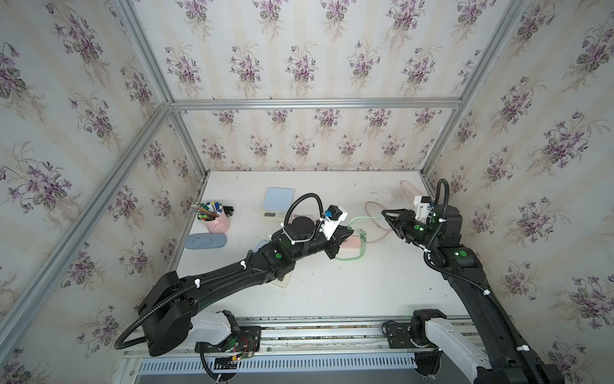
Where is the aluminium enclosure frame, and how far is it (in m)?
(459, 104), 0.960 m
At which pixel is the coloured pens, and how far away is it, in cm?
(208, 211), 94.0 cm
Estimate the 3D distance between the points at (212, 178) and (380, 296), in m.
0.945
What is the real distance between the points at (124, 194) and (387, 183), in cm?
108.0
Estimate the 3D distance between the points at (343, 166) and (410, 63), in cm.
53.8
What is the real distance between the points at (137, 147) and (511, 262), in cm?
127.3
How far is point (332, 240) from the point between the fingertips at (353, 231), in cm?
10.8
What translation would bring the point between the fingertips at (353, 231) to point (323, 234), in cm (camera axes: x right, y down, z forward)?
-9.4, -0.1, -6.2
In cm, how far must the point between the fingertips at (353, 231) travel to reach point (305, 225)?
20.0
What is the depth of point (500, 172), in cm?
82.0
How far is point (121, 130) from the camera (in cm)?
72.0
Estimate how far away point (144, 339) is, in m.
0.407
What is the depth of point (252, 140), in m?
1.123
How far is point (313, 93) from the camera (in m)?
0.964
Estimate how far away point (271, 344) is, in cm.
73.5
